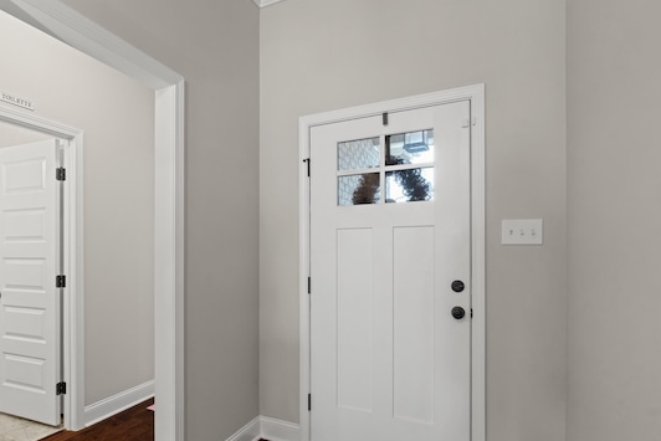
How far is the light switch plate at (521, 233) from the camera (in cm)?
185.3
